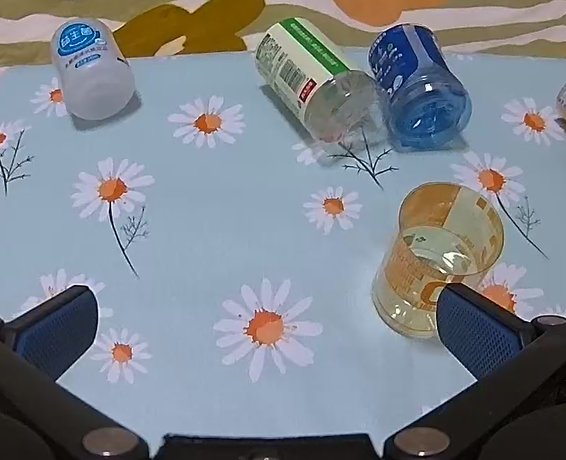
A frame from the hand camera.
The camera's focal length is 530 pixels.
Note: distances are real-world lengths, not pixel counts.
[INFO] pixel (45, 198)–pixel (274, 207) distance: 6.8 in
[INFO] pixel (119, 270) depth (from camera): 13.4 in
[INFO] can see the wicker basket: False
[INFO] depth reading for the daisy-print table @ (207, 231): 14.2 in
